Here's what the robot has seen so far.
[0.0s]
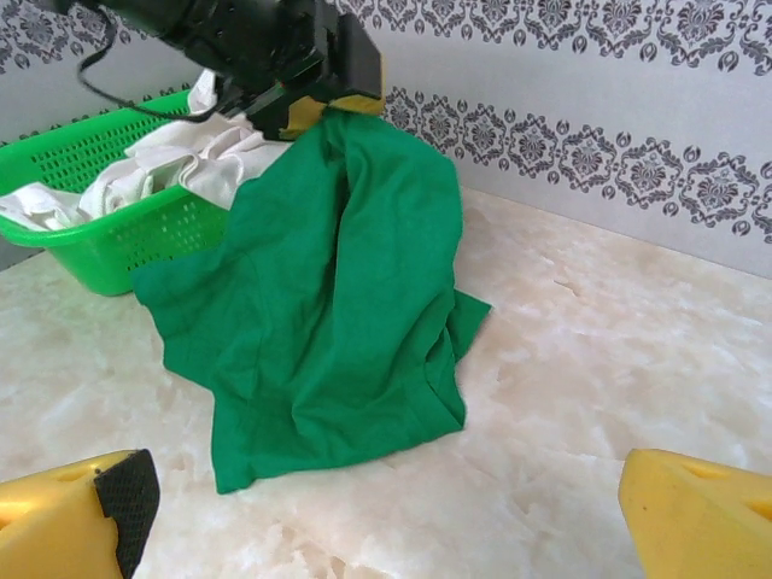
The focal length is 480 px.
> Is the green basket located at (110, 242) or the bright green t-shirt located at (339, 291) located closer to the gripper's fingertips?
the bright green t-shirt
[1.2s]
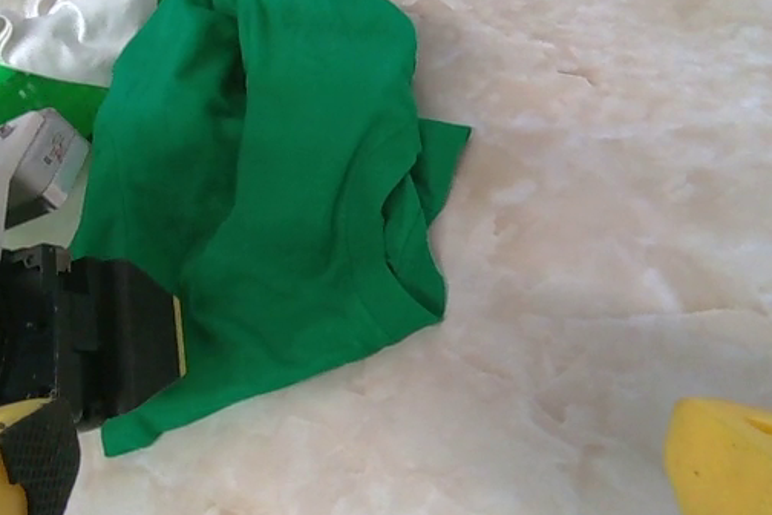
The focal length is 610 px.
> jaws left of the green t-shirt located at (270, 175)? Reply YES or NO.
NO
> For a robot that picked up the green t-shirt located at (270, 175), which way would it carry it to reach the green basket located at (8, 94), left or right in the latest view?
left
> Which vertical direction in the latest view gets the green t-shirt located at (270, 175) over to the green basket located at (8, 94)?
up
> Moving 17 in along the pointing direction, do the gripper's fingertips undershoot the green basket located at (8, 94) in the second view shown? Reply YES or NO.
NO
